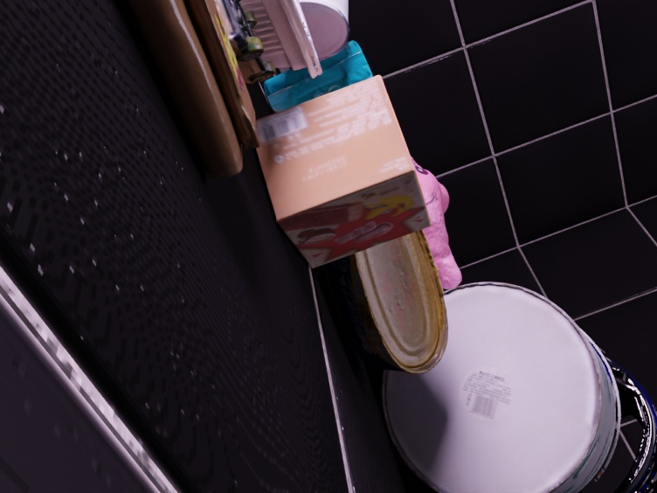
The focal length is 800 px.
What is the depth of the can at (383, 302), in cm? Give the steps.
Opposite edges: (371, 247), (417, 373)
Physical size ≈ 10.6 cm
Apparent size = sqrt((417 - 371)^2 + (373 - 247)^2) = 134 px
Depth = focal length * physical size / apparent size = 800 * 10.6 / 134 = 63.3 cm
